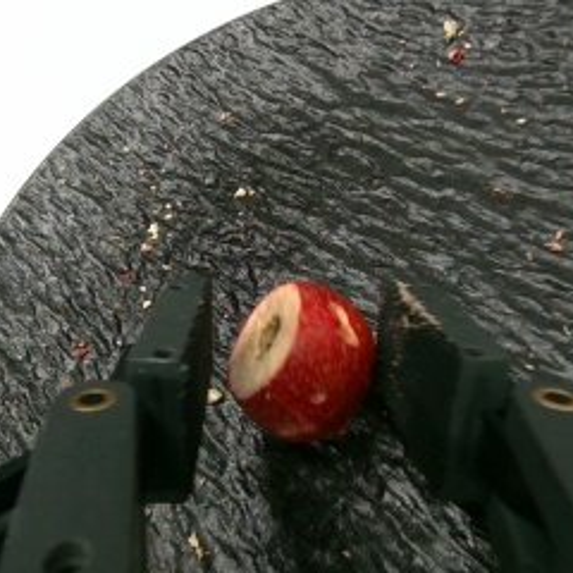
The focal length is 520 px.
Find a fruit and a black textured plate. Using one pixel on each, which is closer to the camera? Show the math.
Fruit: at (302, 354), depth ~ 8.6 cm
Black textured plate: at (416, 163), depth ~ 13.7 cm
Compare the depths: 8.6 < 13.7
Closer to the camera: fruit
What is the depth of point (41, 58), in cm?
29.7
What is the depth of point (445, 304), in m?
0.084
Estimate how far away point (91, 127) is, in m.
0.187
